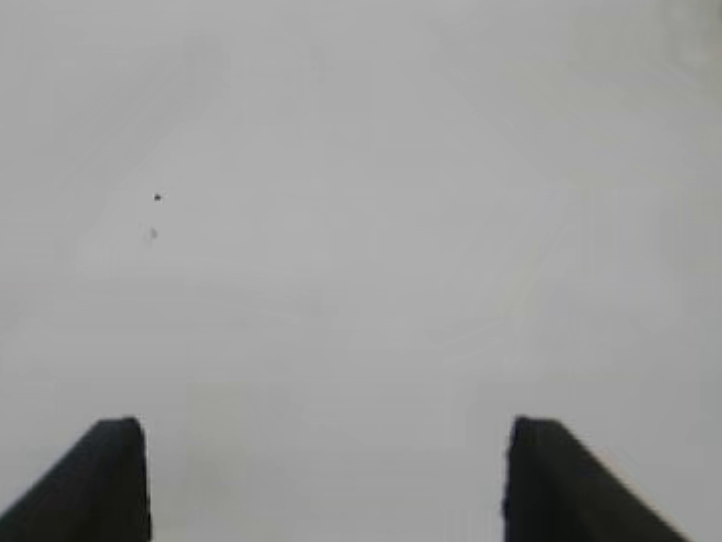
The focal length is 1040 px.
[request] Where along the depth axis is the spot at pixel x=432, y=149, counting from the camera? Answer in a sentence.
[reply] The spot at pixel x=432, y=149 sits 18.2 inches from the camera.
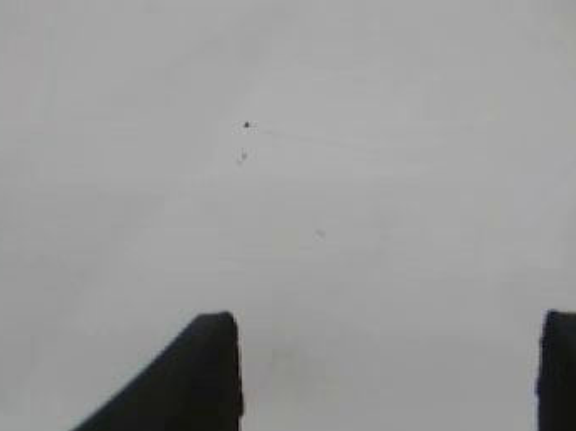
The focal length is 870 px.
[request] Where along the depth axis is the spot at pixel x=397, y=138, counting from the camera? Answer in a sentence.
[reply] The spot at pixel x=397, y=138 sits 17.1 inches from the camera.
